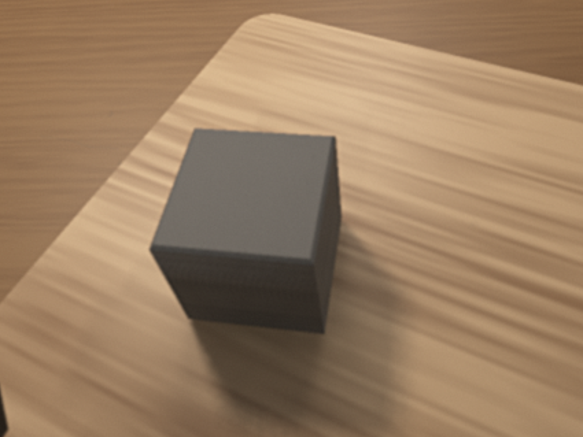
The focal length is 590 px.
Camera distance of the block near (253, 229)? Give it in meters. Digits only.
0.125

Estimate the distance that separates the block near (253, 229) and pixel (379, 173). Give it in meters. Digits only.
0.063

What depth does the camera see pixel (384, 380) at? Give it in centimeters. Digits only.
14.0

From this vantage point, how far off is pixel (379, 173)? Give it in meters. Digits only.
0.176

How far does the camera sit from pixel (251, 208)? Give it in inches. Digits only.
5.1

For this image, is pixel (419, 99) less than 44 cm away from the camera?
yes

